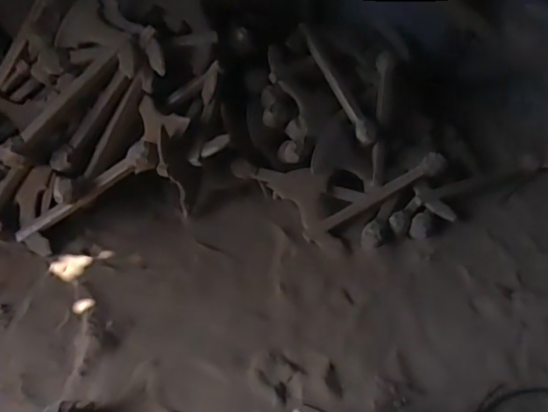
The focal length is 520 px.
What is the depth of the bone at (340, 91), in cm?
128.7
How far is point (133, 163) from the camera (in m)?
1.14
